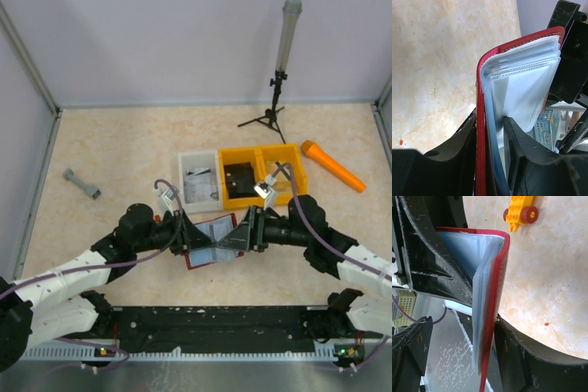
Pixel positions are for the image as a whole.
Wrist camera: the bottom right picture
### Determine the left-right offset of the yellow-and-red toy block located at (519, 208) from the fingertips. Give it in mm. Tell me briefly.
It's 94 mm to the right.

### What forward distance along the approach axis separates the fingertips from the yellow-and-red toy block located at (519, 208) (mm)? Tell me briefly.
I'd say 217 mm.

